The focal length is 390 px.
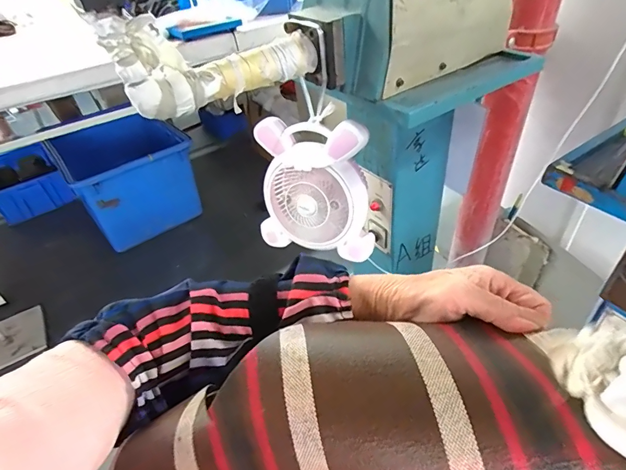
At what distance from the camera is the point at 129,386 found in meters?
0.261

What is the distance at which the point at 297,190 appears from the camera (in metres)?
0.802

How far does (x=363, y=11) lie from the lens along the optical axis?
0.619 meters

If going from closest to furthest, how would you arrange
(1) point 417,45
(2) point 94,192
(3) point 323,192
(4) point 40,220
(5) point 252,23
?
(1) point 417,45 < (3) point 323,192 < (2) point 94,192 < (5) point 252,23 < (4) point 40,220

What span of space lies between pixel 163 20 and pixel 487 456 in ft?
6.612

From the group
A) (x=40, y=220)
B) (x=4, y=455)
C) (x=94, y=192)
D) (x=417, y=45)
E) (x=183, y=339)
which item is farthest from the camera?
(x=40, y=220)

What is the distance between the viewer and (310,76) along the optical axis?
0.680 m

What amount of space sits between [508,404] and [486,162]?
108.7 cm

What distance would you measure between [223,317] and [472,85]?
58.6 centimetres

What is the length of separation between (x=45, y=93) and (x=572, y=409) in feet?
5.569

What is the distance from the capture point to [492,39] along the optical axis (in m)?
0.742

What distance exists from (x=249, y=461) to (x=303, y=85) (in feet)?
2.129

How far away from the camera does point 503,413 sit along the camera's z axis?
0.187 m

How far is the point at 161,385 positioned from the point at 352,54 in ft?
1.884

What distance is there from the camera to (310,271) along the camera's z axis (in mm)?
294

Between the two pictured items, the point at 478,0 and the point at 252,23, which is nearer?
the point at 478,0

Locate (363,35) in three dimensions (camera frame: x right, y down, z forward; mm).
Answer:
(81, -320, 632)

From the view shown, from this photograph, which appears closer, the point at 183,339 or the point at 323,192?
the point at 183,339

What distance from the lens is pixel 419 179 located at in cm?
89.4

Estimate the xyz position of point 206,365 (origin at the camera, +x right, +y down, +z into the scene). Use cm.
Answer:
(-7.7, 9.5, 28.5)

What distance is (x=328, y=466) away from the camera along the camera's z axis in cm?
19.4

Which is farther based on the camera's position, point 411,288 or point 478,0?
point 478,0

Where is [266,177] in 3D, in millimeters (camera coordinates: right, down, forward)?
(-99, -122, 839)
